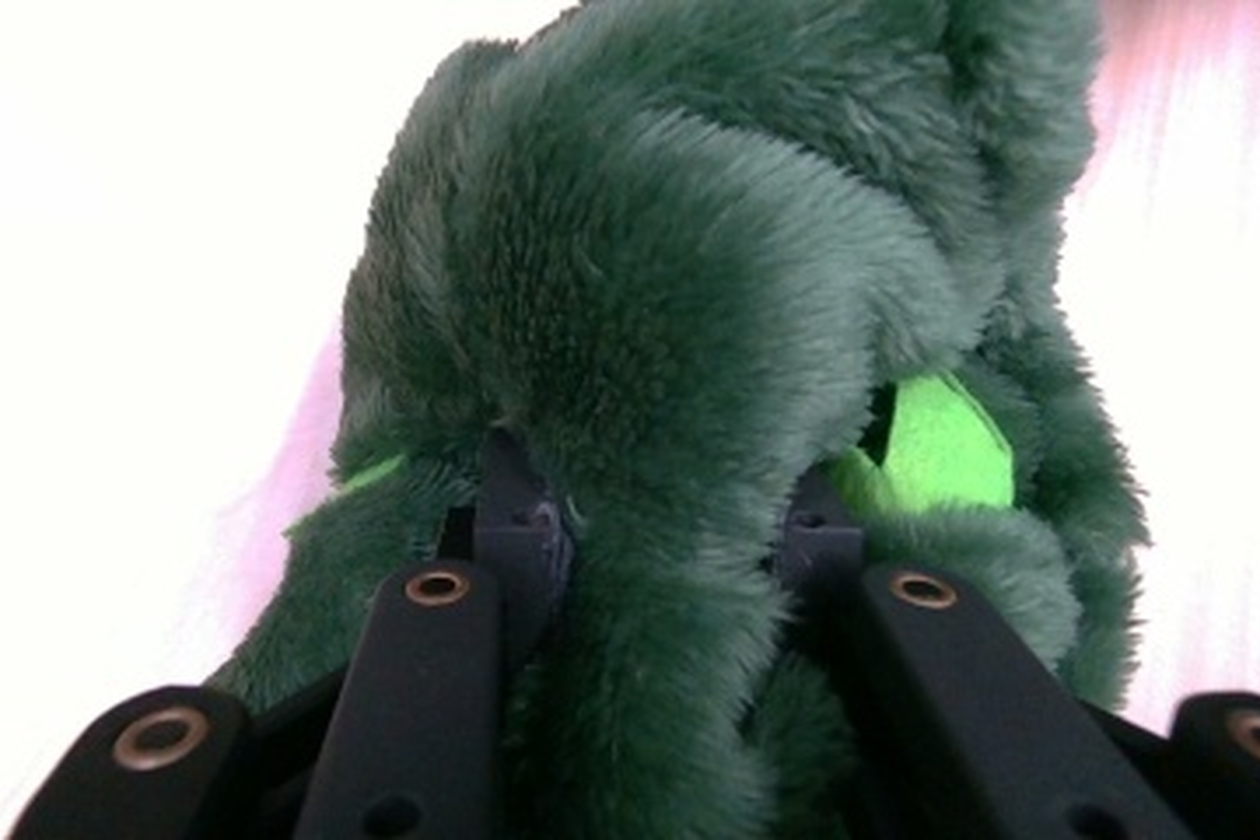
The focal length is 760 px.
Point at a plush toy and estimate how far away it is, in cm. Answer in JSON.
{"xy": [705, 274], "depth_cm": 7.5}
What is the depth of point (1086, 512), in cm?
9.1
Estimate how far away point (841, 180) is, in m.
0.076
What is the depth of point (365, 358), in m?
0.111
